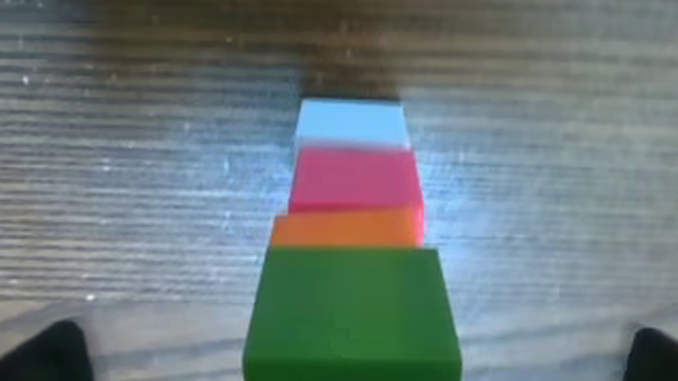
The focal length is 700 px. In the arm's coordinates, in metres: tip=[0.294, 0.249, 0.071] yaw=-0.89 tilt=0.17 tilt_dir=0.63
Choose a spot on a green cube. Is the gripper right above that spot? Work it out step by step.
Green cube: pixel (354, 375)
Spot straight below the gripper: (354, 362)
Offset right in the picture ≈ -0.001 m
Offset up in the picture ≈ 0.008 m
Picture right, in the arm's axes = (cos(yaw), sin(yaw)) = (cos(-0.89), sin(-0.89)) = (0.629, -0.777)
Picture up, in the arm's axes = (-sin(yaw), cos(yaw)) = (0.777, 0.629)
Move = offset right × picture right + offset up × picture up = -0.001 × (0.629, -0.777) + 0.008 × (0.777, 0.629) = (0.006, 0.006) m
Target = tip + move = (0.294, 0.249) + (0.006, 0.006) = (0.300, 0.255) m
Length of the move = √(0.006² + 0.006²) = 0.008 m
Lined up (within 0.02 m)? 0.008 < 0.02, so yes
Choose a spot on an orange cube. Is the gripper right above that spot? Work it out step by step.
Orange cube: pixel (357, 227)
Spot straight below the gripper: (354, 362)
Offset right in the picture ≈ 0.000 m
Offset up in the picture ≈ 0.009 m
Picture right, in the arm's axes = (cos(yaw), sin(yaw)) = (cos(-0.89), sin(-0.89)) = (0.629, -0.777)
Picture up, in the arm's axes = (-sin(yaw), cos(yaw)) = (0.777, 0.629)
Move = offset right × picture right + offset up × picture up = 0.000 × (0.629, -0.777) + 0.009 × (0.777, 0.629) = (0.007, 0.006) m
Target = tip + move = (0.294, 0.249) + (0.007, 0.006) = (0.301, 0.255) m
Length of the move = √(0.007² + 0.006²) = 0.009 m
Lined up (within 0.02 m)? 0.009 < 0.02, so yes
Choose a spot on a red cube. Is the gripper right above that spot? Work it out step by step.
Red cube: pixel (357, 176)
Spot straight below the gripper: (354, 362)
Offset right in the picture ≈ 0.000 m
Offset up in the picture ≈ 0.011 m
Picture right, in the arm's axes = (cos(yaw), sin(yaw)) = (cos(-0.89), sin(-0.89)) = (0.629, -0.777)
Picture up, in the arm's axes = (-sin(yaw), cos(yaw)) = (0.777, 0.629)
Move = offset right × picture right + offset up × picture up = 0.000 × (0.629, -0.777) + 0.011 × (0.777, 0.629) = (0.009, 0.007) m
Target = tip + move = (0.294, 0.249) + (0.009, 0.007) = (0.303, 0.256) m
Length of the move = √(0.009² + 0.007²) = 0.011 m
Lined up (within 0.02 m)? 0.011 < 0.02, so yes
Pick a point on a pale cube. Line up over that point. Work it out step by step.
Pale cube: pixel (354, 125)
Spot straight below the gripper: (354, 362)
Offset right in the picture ≈ -0.001 m
Offset up in the picture ≈ 0.014 m
Picture right, in the arm's axes = (cos(yaw), sin(yaw)) = (cos(-0.89), sin(-0.89)) = (0.629, -0.777)
Picture up, in the arm's axes = (-sin(yaw), cos(yaw)) = (0.777, 0.629)
Move = offset right × picture right + offset up × picture up = -0.001 × (0.629, -0.777) + 0.014 × (0.777, 0.629) = (0.010, 0.010) m
Target = tip + move = (0.294, 0.249) + (0.010, 0.010) = (0.304, 0.259) m
Length of the move = √(0.010² + 0.010²) = 0.014 m
Lined up to begin with (within 0.02 m)? 0.014 < 0.02, so yes
